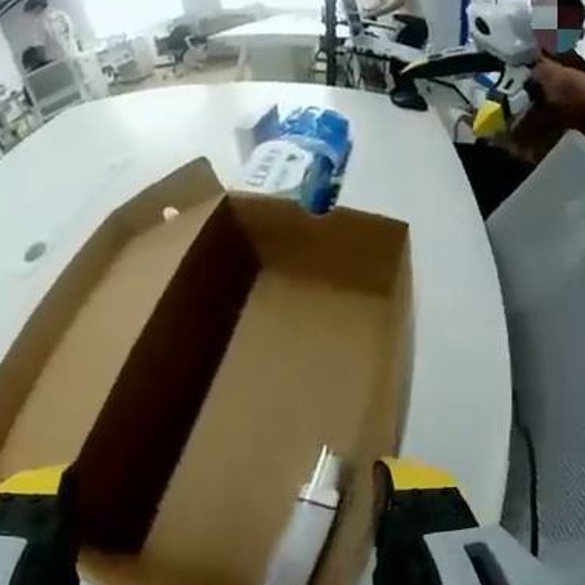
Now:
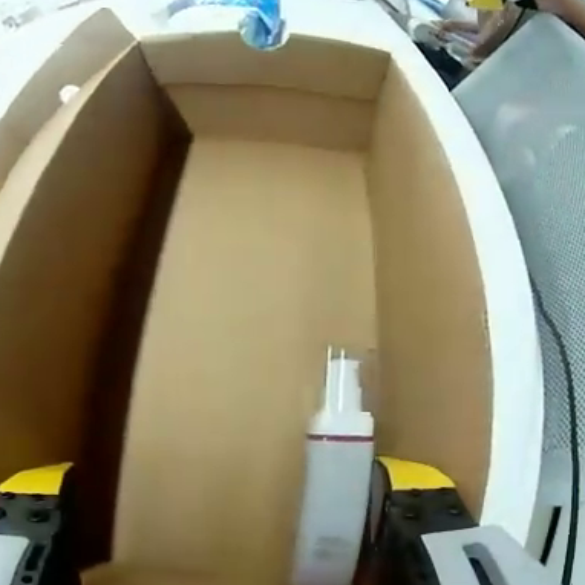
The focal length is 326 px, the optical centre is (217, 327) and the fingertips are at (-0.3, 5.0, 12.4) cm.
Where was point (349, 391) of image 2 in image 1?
[330, 475]
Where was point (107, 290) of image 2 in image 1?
[183, 374]
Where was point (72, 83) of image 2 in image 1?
[173, 206]
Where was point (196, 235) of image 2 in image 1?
[252, 349]
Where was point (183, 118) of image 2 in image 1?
[256, 251]
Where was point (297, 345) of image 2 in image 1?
[302, 440]
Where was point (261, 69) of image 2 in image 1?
[312, 228]
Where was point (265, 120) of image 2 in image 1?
[315, 264]
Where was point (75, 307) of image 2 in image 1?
[162, 386]
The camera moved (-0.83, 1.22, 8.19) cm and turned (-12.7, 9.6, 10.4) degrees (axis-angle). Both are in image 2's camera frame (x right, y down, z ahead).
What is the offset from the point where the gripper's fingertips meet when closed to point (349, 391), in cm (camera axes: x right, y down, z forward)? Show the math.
In image 1: (330, 475)
Lens distortion: too large to triangulate
Depth: about 13.3 cm
Right of the camera: about 5.8 cm
Down from the camera: about 2.8 cm
From the fingertips = (right, down, depth) - fingertips = (5.8, 2.8, 13.3) - (-0.3, 5.0, 12.4) = (6.1, -2.2, 0.9) cm
Would closing now pinch that exact spot? no
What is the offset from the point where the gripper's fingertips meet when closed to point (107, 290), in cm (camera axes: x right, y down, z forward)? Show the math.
In image 1: (183, 374)
Lens distortion: too large to triangulate
Depth: about 16.2 cm
Right of the camera: about -5.7 cm
Down from the camera: about -1.9 cm
From the fingertips = (right, down, depth) - fingertips = (-5.7, -1.9, 16.2) - (-0.3, 5.0, 12.4) = (-5.4, -6.9, 3.8) cm
Would closing now pinch that exact spot? no
